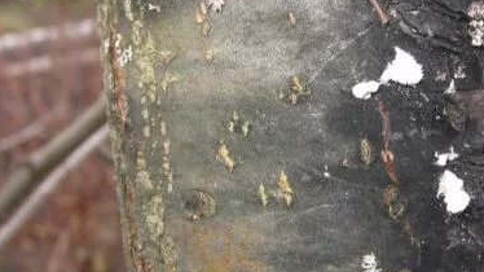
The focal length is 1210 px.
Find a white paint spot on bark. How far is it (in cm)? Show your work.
Location: (392, 74)
Edges: (353, 95), (418, 62)
Size in the image = √((418 - 353)² + (95 - 62)²) = 73 px
Actual size ≈ 1.7 cm
Distance = focal length × actual size / size in the image = 1210 × 1.7 / 73 = 28.2 cm
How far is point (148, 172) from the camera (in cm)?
30.1
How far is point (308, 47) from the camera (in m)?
0.286
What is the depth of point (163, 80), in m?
0.295
